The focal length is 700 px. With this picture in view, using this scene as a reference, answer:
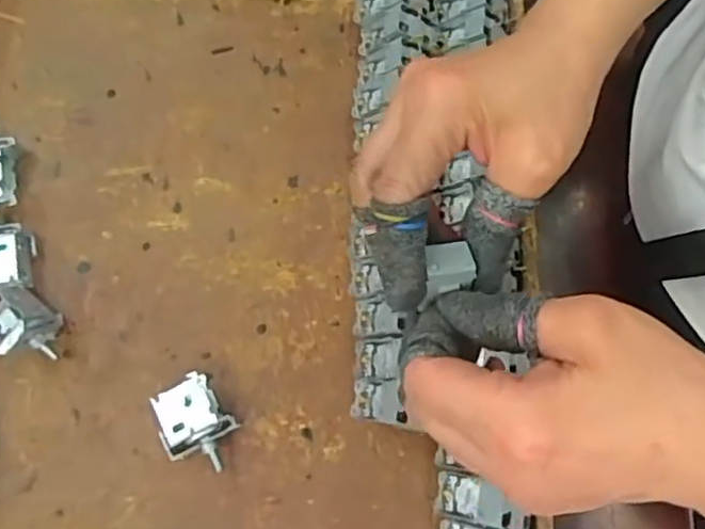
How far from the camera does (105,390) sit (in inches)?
17.57

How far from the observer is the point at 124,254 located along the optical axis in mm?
467

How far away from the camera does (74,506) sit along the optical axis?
432 millimetres

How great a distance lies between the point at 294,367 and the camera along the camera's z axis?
0.45 meters

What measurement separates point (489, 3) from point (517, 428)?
1.021 feet

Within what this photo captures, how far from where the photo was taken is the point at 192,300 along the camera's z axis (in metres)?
0.46

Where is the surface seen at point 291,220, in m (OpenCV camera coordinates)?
(-0.039, -0.032, 0.472)

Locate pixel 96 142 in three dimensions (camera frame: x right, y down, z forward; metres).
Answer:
(-0.172, -0.085, 0.482)

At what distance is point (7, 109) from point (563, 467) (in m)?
0.43

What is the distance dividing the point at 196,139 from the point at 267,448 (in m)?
0.21

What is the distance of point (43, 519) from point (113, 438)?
0.06 metres

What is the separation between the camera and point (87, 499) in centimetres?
43.3

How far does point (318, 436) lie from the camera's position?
0.44 meters

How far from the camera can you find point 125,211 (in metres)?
0.47

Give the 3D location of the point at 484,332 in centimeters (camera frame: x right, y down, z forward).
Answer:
(5.3, 2.6, 27.6)

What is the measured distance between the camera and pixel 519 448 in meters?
0.24

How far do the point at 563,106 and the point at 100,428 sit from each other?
12.99 inches

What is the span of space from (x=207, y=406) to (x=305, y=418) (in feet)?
0.20
